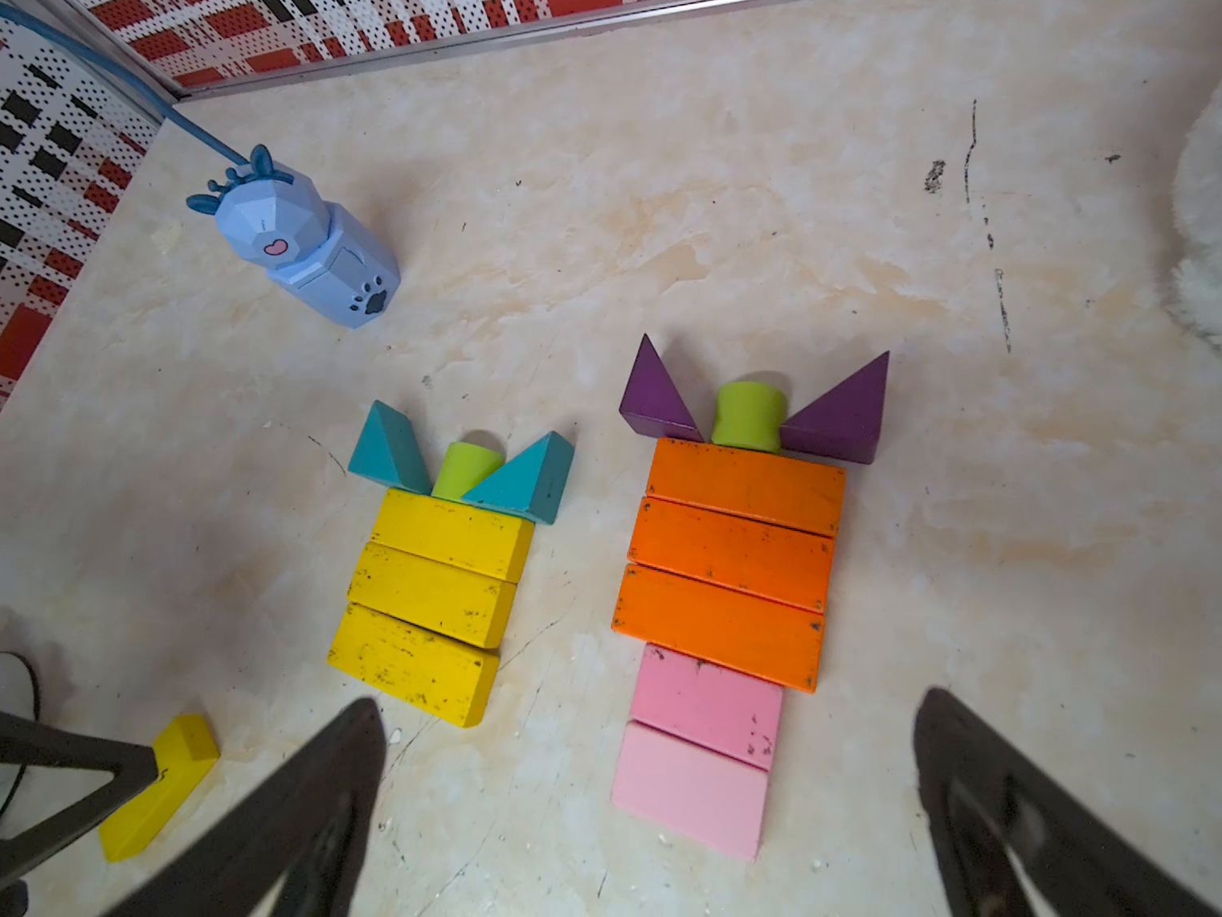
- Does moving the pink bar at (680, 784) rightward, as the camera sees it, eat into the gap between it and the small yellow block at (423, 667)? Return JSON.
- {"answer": "no"}
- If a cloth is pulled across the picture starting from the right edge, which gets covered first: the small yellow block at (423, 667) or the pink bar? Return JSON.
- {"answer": "the pink bar"}
